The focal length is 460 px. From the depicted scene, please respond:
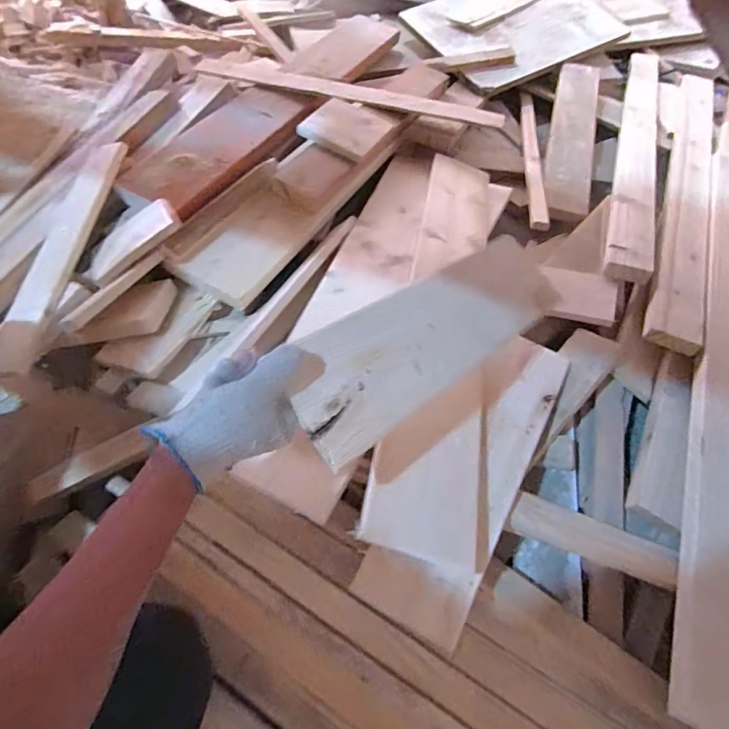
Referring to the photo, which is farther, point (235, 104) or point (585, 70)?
point (585, 70)

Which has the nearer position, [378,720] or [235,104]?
[378,720]

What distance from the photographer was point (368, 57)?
3.752 ft

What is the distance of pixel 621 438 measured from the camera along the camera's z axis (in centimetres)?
66.3

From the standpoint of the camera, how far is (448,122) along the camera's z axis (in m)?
0.96

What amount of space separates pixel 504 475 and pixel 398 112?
0.80m

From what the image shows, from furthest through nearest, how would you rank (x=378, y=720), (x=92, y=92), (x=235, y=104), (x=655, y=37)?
(x=655, y=37) → (x=92, y=92) → (x=235, y=104) → (x=378, y=720)

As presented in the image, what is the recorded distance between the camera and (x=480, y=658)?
51.1 centimetres

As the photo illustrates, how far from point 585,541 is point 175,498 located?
447 mm

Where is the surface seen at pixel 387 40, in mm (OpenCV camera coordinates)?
(59, -846, 1191)

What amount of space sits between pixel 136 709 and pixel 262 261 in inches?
22.60

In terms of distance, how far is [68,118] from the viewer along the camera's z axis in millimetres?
1009

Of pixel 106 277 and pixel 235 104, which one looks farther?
pixel 235 104

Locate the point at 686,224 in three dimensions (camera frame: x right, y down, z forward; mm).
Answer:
(575, -250, 817)

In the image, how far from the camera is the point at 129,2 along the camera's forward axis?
141.3 centimetres

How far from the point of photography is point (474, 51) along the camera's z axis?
1.17m

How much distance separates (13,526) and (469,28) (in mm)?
1444

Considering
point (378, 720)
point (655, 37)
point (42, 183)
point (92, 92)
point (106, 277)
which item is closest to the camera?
point (378, 720)

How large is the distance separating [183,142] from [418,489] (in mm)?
801

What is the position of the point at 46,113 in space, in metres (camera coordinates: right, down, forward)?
(-0.700, -0.552, 1.003)

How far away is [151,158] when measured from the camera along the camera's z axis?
0.83 m

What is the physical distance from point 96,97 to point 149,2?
0.61m

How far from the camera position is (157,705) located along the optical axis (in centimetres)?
39.4
